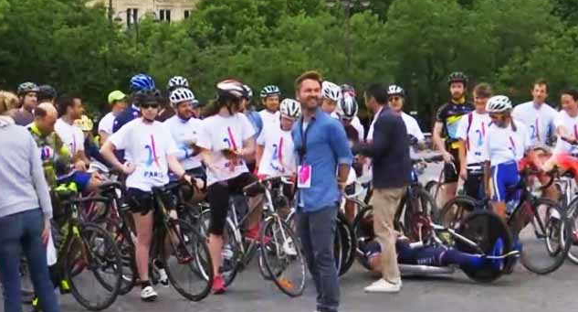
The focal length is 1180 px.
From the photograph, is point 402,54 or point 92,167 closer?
point 92,167

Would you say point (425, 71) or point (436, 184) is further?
point (425, 71)

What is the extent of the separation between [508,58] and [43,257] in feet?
151

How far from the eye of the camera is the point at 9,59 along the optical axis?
1943 inches

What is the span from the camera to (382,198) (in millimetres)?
10382

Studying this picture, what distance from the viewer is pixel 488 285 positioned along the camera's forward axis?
35.4 feet

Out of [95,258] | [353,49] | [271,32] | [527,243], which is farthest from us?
[271,32]

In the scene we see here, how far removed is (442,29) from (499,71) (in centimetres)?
307

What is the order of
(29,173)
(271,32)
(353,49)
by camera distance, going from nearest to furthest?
(29,173)
(353,49)
(271,32)

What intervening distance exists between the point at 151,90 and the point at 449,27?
41.5m

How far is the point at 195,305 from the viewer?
1009cm

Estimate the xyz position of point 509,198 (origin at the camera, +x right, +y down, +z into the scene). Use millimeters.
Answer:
(2187, 418, 11684)

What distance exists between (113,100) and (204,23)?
51.4 m

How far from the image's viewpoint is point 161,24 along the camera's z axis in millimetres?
64255

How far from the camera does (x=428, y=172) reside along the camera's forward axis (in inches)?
834

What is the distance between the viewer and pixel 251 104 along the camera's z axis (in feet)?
46.5

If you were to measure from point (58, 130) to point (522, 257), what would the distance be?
15.9 feet

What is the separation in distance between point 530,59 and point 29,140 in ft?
143

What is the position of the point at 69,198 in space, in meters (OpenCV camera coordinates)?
(-1.82, 0.35, 9.75)

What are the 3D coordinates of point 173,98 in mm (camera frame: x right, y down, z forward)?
(-1167, -579, 11838)

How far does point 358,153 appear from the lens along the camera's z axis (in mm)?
10710

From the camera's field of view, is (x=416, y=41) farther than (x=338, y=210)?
Yes

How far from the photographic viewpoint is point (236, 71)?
51.8 m
